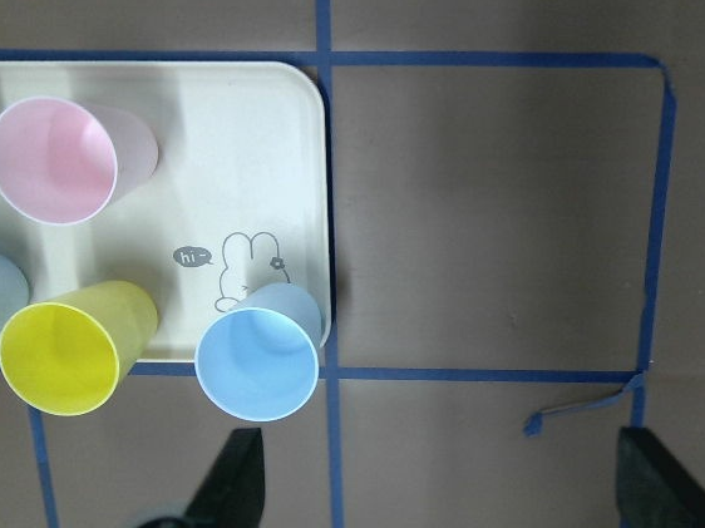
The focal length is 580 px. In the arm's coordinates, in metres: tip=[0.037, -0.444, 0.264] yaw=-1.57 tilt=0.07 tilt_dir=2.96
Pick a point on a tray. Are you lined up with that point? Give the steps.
Tray: pixel (228, 217)
Going straight down, the gripper lands at: (424, 240)
Error right in the image ≈ -0.143 m
Error up in the image ≈ 0.020 m
Image right, in the arm's axes = (cos(yaw), sin(yaw)) = (cos(-1.57), sin(-1.57)) = (0.001, -1.000)
Image up, in the arm's axes = (-sin(yaw), cos(yaw)) = (1.000, 0.001)
Move = error right * image right + error up * image up = -0.143 * (0.001, -1.000) + 0.020 * (1.000, 0.001) = (0.020, 0.143) m
Target = tip + move = (0.037, -0.444) + (0.020, 0.143) = (0.057, -0.301) m
Length of the move = sqrt(0.020^2 + 0.143^2) = 0.144 m
Lined up (within 0.02 m)? 0.144 >= 0.02, so no
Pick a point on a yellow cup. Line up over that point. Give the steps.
Yellow cup: pixel (69, 346)
Going straight down, the gripper lands at: (424, 240)
Error right in the image ≈ -0.250 m
Error up in the image ≈ -0.064 m
Image right, in the arm's axes = (cos(yaw), sin(yaw)) = (cos(-1.57), sin(-1.57)) = (0.001, -1.000)
Image up, in the arm's axes = (-sin(yaw), cos(yaw)) = (1.000, 0.001)
Move = error right * image right + error up * image up = -0.250 * (0.001, -1.000) + (-0.064) * (1.000, 0.001) = (-0.064, 0.250) m
Target = tip + move = (0.037, -0.444) + (-0.064, 0.250) = (-0.027, -0.194) m
Length of the move = sqrt((-0.064)^2 + 0.250^2) = 0.258 m
Lined up before the move (within 0.02 m)? 0.258 >= 0.02, so no
